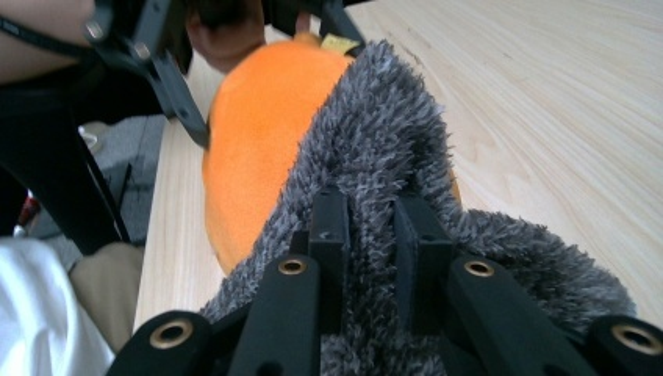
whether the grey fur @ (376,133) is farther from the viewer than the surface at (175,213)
No
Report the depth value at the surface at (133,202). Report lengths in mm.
1273
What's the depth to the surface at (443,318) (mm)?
71
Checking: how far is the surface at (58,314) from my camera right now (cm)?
26.3
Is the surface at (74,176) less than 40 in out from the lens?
Yes
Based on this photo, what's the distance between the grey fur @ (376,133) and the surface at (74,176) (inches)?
18.2
